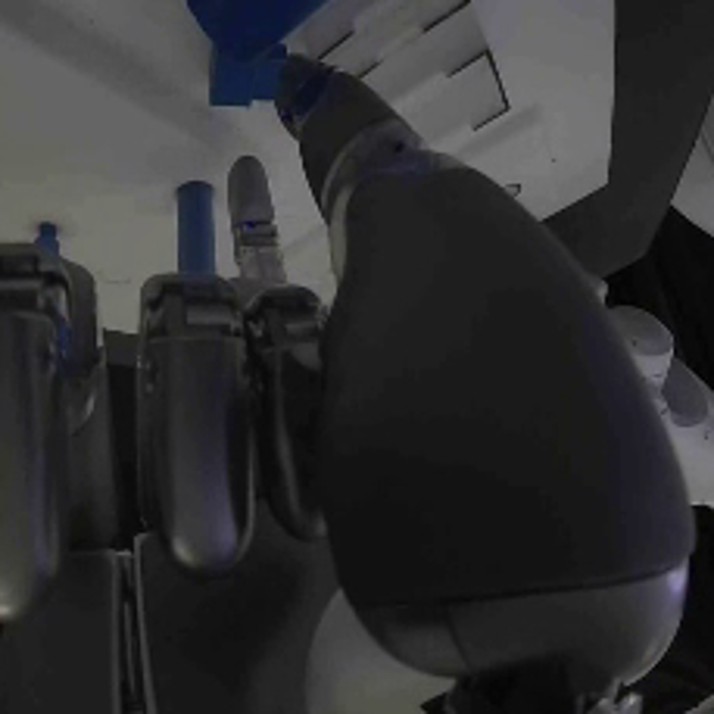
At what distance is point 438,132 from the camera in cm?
16.5

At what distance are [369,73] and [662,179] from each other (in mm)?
378

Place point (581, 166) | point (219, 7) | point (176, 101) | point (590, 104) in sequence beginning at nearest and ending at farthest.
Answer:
point (219, 7)
point (176, 101)
point (590, 104)
point (581, 166)

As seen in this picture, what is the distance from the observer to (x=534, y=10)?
0.445 ft

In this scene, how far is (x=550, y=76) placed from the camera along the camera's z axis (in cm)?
17.3

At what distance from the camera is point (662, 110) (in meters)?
0.228

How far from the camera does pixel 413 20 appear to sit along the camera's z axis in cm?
11.8

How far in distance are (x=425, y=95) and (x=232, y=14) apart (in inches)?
3.45

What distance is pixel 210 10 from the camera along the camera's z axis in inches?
3.15

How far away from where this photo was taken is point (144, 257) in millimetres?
204

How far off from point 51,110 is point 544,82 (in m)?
0.215

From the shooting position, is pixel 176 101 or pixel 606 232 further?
pixel 606 232

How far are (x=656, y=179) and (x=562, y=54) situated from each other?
267 millimetres

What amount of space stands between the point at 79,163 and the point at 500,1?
0.173 m

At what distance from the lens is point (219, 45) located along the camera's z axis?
0.087m

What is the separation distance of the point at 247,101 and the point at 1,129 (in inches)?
3.59

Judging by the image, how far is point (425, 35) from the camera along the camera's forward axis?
4.86 inches

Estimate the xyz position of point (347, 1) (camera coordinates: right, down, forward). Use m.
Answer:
(-0.003, -0.091, 0.112)

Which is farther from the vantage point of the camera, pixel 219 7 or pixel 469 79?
pixel 469 79

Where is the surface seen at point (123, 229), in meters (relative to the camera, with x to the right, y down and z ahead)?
(-0.112, -0.045, 0.177)

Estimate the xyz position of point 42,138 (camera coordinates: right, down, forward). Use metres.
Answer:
(-0.114, -0.056, 0.114)

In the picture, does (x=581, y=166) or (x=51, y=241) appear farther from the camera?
(x=581, y=166)

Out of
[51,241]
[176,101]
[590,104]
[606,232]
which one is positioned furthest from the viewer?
[606,232]
